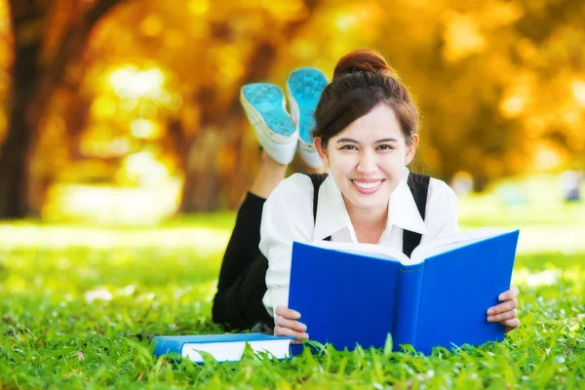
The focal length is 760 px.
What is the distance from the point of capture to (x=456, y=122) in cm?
2784

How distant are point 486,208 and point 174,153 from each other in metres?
10.3

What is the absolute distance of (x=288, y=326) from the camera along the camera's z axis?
2941 millimetres

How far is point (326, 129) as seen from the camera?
3.23m

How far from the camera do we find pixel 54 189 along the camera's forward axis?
65.5ft

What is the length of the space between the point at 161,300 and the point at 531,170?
3227 cm

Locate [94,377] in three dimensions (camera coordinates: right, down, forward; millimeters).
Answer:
(-697, 642, 2672)

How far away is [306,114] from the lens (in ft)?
14.7

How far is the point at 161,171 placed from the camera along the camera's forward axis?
29281 millimetres

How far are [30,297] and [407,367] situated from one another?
388 cm

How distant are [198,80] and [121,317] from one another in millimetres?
13377

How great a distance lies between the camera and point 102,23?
1283 centimetres

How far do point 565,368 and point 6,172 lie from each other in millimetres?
13980

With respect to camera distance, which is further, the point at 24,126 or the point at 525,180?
the point at 525,180

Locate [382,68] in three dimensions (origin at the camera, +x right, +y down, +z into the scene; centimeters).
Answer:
(41, -57, 344)

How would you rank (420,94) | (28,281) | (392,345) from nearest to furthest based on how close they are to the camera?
(392,345) < (28,281) < (420,94)

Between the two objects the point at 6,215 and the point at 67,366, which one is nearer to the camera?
the point at 67,366

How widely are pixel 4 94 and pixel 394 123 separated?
52.7 feet

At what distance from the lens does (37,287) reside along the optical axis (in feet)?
21.1

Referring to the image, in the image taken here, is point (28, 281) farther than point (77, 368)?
Yes

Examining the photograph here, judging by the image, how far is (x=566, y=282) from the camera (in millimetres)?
5449

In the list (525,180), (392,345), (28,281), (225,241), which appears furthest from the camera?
(525,180)

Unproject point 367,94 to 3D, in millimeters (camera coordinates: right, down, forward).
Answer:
(311, -420, 3166)
